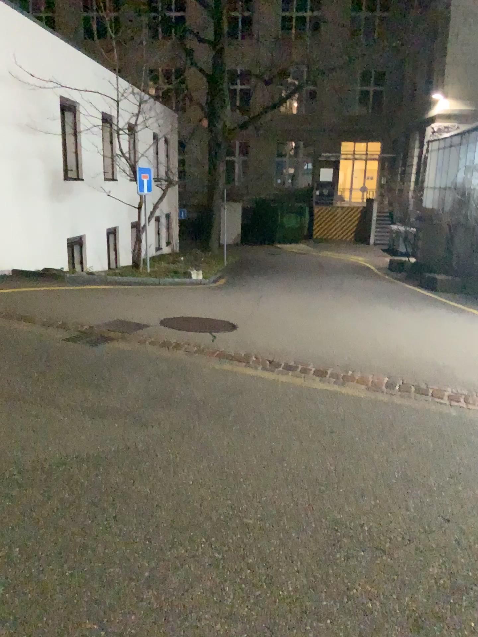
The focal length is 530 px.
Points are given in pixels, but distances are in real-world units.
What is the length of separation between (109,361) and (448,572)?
3437mm

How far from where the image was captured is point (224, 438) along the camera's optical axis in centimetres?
360

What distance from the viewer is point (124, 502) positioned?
2779 millimetres

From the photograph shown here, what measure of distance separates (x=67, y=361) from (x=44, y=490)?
7.17ft

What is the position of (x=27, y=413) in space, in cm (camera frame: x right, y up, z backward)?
(-149, -72, -376)

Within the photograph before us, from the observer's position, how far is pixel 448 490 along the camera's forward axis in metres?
3.11

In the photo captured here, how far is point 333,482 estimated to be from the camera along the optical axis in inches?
123

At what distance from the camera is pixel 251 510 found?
2.80 m

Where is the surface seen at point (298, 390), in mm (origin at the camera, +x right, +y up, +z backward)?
(524, -683, -4566)

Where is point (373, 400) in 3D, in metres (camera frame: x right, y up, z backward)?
(1.13, -0.74, -4.42)

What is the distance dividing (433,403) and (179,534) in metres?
2.68

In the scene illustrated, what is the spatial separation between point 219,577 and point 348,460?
4.47 ft

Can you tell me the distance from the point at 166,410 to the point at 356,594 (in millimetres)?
2072

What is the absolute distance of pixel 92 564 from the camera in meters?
2.31

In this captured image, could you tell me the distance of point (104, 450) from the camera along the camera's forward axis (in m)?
3.31

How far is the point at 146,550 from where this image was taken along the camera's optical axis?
2430 millimetres

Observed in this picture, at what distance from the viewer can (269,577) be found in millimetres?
2322

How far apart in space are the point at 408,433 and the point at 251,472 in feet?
4.37
